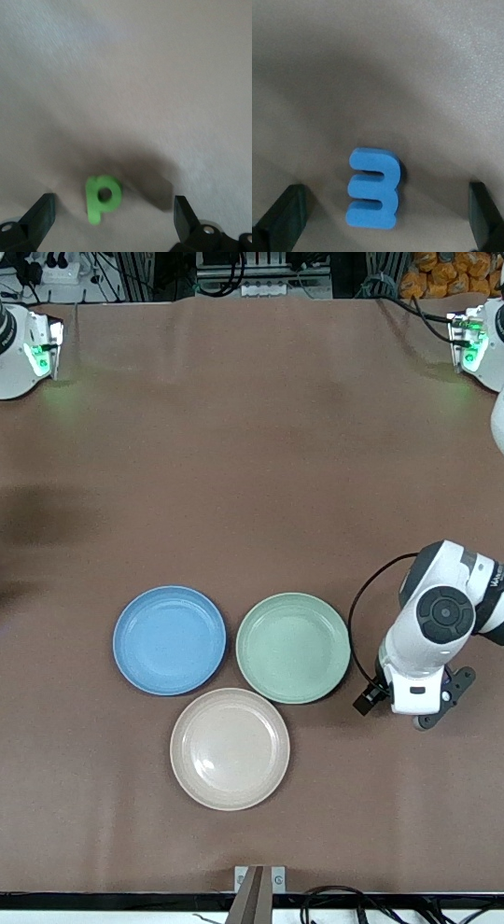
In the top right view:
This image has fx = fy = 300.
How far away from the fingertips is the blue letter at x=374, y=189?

About 1.2 inches.

